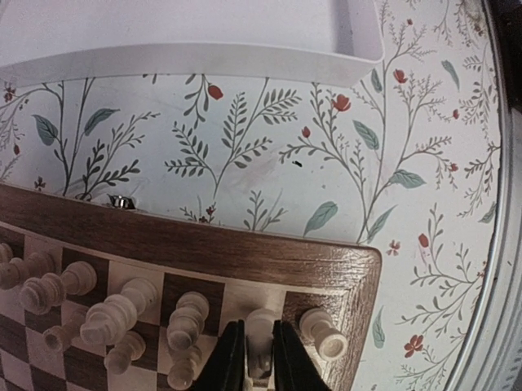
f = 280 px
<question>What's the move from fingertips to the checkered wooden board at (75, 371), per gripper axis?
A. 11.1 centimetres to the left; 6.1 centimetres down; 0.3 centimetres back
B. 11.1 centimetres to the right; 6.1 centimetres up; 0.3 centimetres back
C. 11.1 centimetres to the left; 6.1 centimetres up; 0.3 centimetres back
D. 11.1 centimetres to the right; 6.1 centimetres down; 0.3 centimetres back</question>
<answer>A.</answer>
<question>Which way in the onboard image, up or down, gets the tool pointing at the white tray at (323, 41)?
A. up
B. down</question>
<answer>A.</answer>
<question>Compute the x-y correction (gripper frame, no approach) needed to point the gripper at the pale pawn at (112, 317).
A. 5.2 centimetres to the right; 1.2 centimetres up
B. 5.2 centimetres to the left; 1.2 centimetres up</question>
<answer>B.</answer>
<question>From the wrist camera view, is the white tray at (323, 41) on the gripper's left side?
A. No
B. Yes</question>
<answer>A.</answer>
